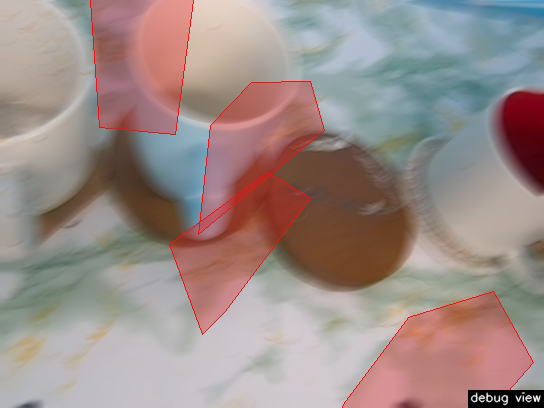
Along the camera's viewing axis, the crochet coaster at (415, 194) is 36 centimeters out.
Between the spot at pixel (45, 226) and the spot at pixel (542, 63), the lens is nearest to the spot at pixel (45, 226).
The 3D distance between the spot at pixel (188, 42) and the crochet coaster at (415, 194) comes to 20 centimeters.
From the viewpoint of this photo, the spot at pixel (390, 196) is 35 centimeters away.
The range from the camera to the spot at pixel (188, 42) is 25 centimeters.
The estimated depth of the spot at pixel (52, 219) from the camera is 27 centimeters.
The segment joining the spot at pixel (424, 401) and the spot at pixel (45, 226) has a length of 25 centimeters.
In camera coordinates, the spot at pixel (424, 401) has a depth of 31 centimeters.
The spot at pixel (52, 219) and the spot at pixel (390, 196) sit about 23 centimeters from each other.
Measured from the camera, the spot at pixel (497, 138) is 29 centimeters away.
